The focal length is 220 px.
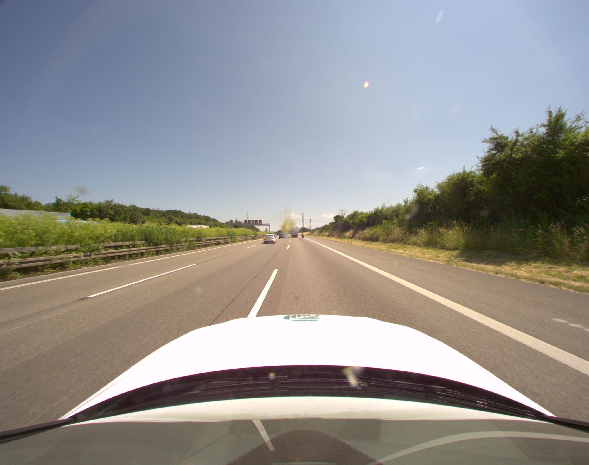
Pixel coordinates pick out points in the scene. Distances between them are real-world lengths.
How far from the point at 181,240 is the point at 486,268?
2055 cm

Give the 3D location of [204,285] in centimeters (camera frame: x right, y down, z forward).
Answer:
(-287, 162, 671)

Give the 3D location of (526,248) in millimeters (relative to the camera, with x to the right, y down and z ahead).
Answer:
(10072, 779, 9756)

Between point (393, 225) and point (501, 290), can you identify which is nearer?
point (501, 290)

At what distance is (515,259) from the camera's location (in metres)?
9.87

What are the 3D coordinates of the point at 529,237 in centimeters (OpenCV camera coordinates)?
(1055, 28, 1007)

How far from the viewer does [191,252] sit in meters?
19.9

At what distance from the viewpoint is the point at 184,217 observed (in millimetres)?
72883

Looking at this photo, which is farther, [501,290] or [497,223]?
[497,223]

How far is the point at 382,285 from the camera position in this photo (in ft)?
20.8

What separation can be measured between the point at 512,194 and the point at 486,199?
1593mm

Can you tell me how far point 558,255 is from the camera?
8.57m

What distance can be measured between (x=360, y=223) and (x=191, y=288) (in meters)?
36.9

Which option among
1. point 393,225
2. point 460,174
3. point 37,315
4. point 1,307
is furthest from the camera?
point 393,225

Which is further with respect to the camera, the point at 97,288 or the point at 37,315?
the point at 97,288

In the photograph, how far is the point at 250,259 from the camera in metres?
13.3

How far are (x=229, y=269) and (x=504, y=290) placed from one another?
9077mm

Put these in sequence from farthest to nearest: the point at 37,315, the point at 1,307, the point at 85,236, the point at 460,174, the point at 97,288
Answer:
the point at 460,174
the point at 85,236
the point at 97,288
the point at 1,307
the point at 37,315

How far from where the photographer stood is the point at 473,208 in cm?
1614

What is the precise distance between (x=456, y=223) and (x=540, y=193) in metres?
4.31

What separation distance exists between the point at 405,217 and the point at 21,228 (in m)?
28.9

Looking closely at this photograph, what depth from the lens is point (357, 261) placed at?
11285 mm

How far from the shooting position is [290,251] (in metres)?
18.3
